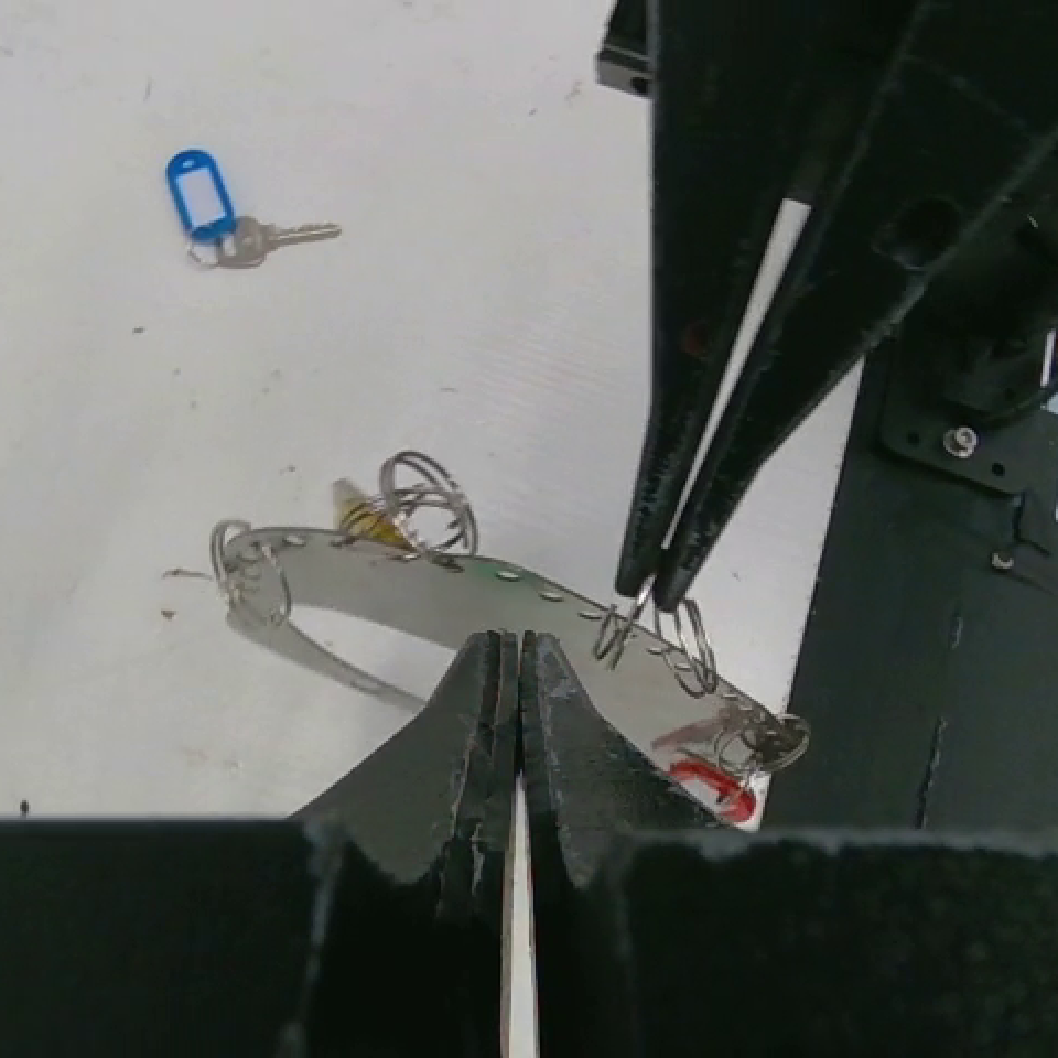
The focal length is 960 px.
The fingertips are 8.3 in off the table.
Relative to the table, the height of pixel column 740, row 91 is 10.7 in.
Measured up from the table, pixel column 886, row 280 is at 10.3 in.
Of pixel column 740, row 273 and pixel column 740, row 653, pixel column 740, row 653 is lower.
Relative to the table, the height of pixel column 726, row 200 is 10.2 in.
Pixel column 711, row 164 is 10.3 in above the table.
